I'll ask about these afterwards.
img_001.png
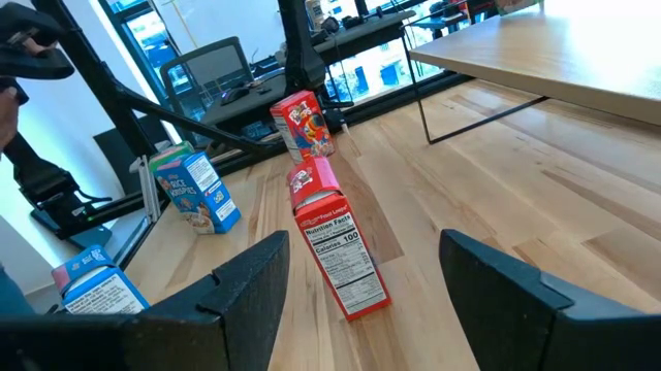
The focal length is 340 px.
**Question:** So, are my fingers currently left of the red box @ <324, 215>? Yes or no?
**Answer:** No.

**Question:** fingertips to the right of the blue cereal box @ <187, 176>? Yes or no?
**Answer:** Yes.

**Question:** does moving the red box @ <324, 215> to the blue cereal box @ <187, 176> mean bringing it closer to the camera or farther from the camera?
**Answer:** Farther.

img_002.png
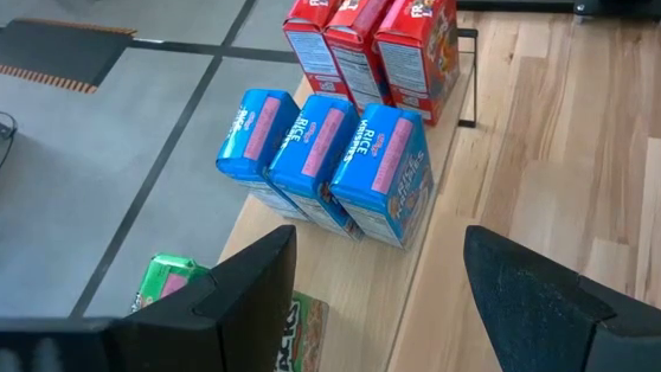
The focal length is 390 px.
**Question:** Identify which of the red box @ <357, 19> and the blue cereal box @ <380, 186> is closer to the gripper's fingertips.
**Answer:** The blue cereal box.

